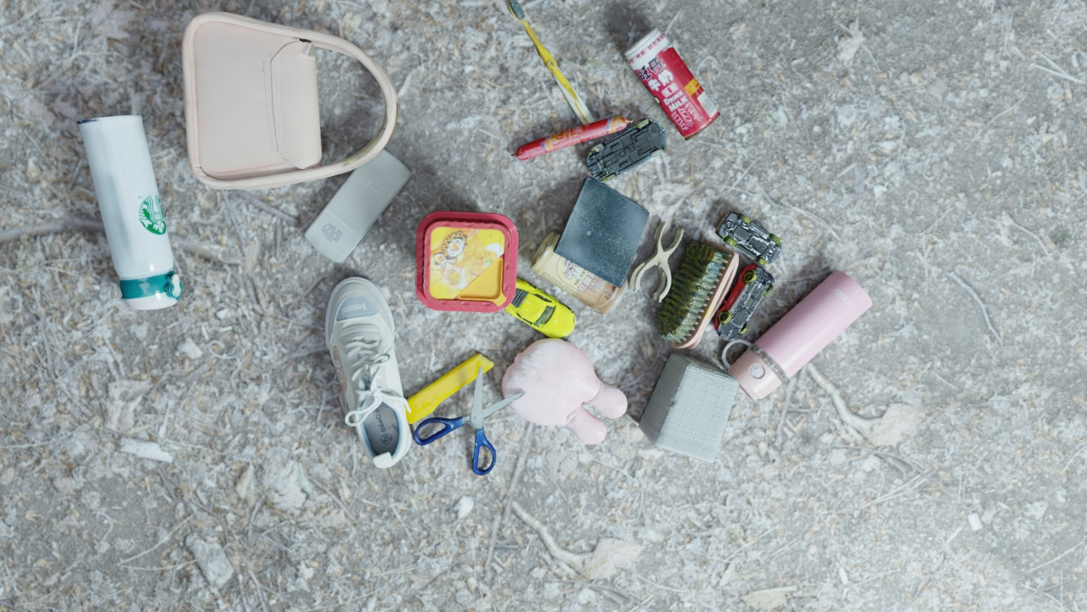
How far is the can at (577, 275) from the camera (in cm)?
98.6
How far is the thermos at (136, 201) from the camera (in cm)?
91.5
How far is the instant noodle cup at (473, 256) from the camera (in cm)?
93.5
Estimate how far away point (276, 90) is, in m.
0.853
